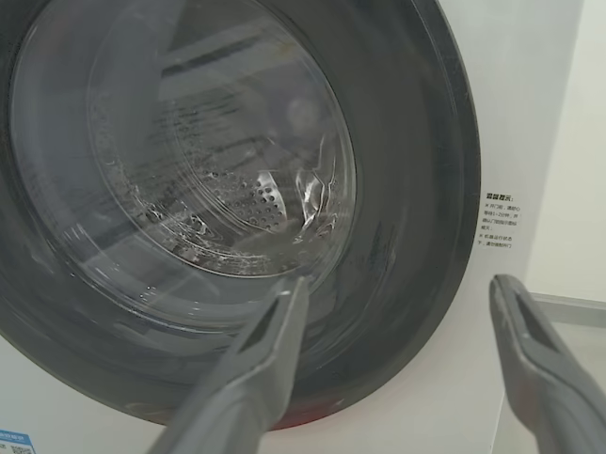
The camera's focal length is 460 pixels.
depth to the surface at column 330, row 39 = 35.0 centimeters.
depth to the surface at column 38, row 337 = 49.0 centimeters.
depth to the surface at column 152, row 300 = 48.4 centimeters.
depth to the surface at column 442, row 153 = 34.2 centimeters.
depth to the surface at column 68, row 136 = 48.0 centimeters.
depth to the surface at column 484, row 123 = 34.9 centimeters.
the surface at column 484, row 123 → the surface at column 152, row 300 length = 34.5 centimeters.
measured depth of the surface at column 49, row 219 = 49.5 centimeters.
